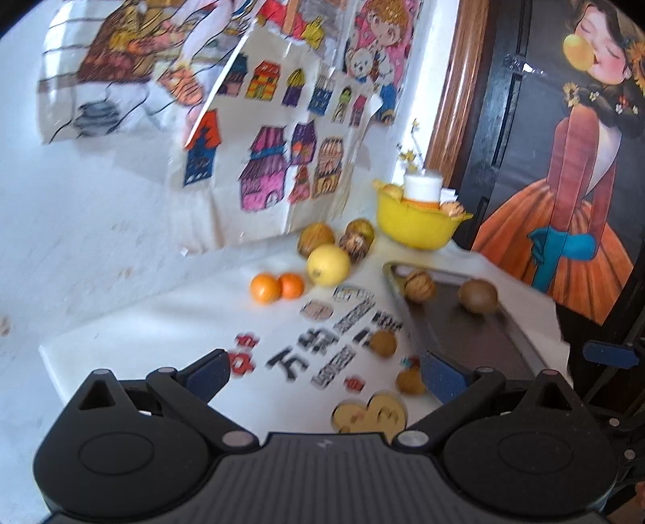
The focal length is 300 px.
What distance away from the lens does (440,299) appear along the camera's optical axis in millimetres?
438

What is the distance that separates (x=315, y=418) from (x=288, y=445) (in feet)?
0.58

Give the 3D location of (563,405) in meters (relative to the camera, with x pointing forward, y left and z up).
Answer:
(0.063, -0.072, -0.038)

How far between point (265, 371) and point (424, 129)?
2.149ft

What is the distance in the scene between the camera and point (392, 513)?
3.9 cm

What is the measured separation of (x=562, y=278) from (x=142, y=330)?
1072 millimetres

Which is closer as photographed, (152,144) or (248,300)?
(152,144)

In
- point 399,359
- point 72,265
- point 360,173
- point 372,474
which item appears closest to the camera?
point 372,474

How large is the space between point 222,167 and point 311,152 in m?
0.15

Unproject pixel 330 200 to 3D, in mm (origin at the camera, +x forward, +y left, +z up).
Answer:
(514, -9, 142)

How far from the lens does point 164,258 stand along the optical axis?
0.963ft

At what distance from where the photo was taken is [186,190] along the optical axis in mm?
279

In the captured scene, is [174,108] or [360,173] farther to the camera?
[360,173]

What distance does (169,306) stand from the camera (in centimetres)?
28.7

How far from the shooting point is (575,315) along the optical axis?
0.76 m

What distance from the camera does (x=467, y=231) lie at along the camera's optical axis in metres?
0.87

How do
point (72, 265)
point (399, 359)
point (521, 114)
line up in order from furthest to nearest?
point (521, 114) → point (399, 359) → point (72, 265)

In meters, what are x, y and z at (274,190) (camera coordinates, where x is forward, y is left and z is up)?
(0.384, 0.068, 0.120)

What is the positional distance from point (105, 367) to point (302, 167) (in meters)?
0.35

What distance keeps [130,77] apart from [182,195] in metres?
0.14

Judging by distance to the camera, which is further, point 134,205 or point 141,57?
point 134,205

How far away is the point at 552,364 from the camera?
332 mm

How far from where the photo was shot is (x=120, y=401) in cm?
6.4
